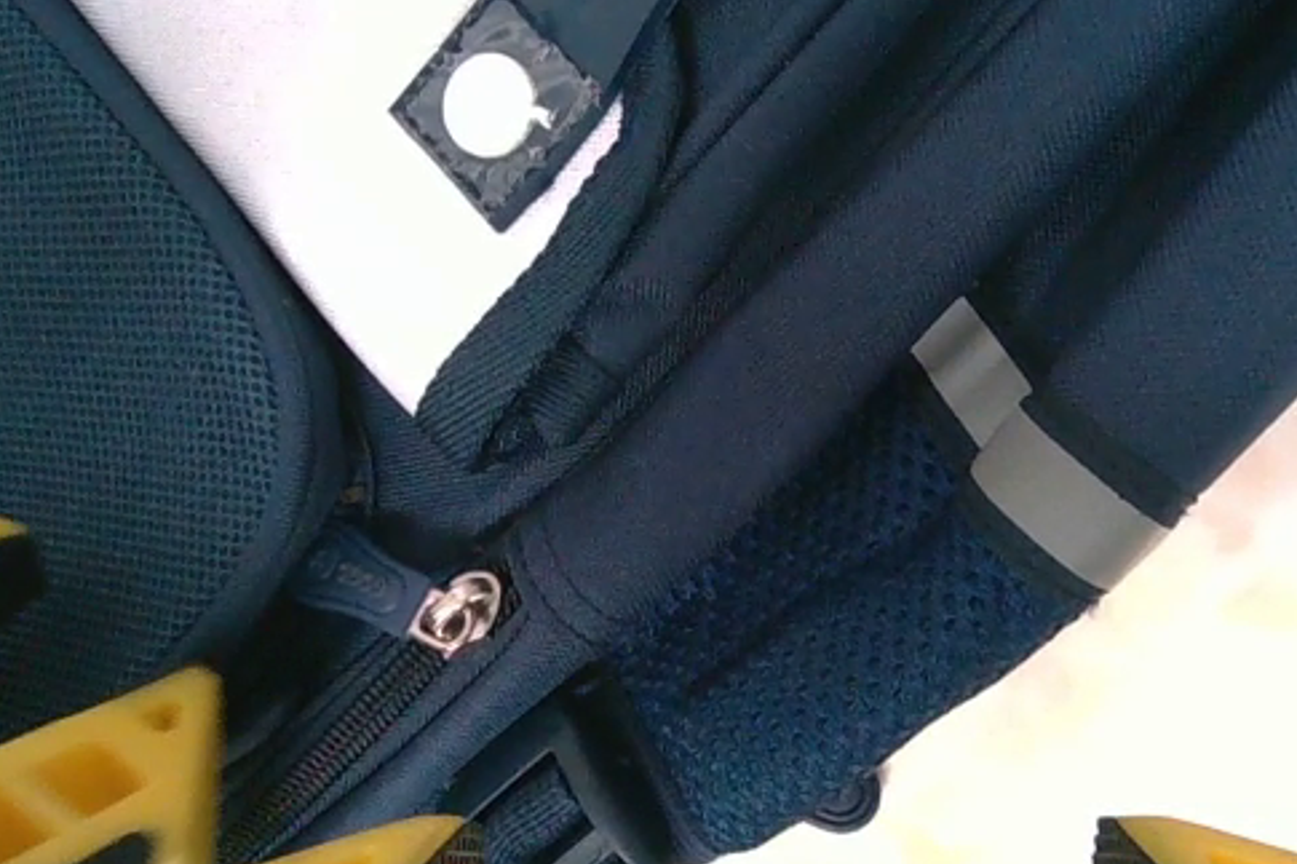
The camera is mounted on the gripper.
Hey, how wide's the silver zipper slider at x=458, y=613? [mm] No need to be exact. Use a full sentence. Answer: To fit around the silver zipper slider at x=458, y=613, the fingers should spread 10 millimetres.
